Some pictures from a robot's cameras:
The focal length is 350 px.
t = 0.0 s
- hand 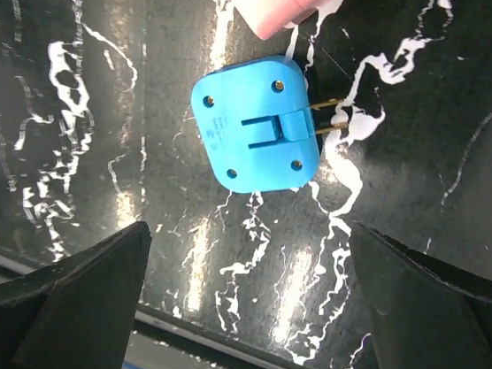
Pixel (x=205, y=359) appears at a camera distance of thirty-one centimetres.
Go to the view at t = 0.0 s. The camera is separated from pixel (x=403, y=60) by fifteen centimetres.
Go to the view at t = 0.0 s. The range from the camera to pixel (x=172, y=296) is twenty-eight centimetres.
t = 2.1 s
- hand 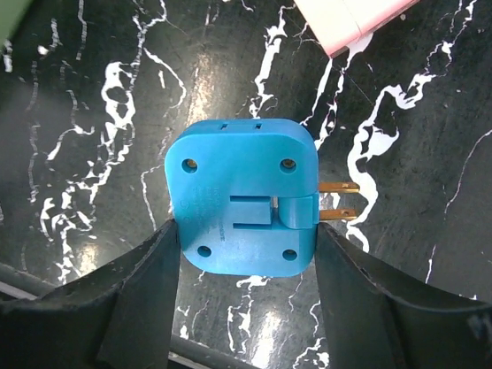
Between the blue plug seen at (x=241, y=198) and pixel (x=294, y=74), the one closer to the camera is the blue plug seen at (x=241, y=198).
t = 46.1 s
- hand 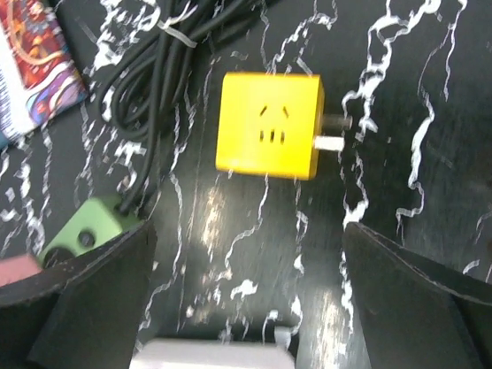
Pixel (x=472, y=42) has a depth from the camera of twenty-three centimetres.
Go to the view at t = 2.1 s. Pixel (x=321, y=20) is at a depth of fourteen centimetres.
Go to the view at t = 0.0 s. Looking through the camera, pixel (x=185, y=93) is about nineteen centimetres away.
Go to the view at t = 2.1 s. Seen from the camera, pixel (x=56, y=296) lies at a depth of seven centimetres.
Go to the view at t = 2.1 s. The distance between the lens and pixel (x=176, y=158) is thirteen centimetres.
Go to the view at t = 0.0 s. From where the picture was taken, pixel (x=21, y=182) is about twenty-seven centimetres away.
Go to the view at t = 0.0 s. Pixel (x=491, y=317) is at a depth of six centimetres.
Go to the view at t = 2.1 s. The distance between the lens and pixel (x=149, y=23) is twenty-two centimetres.
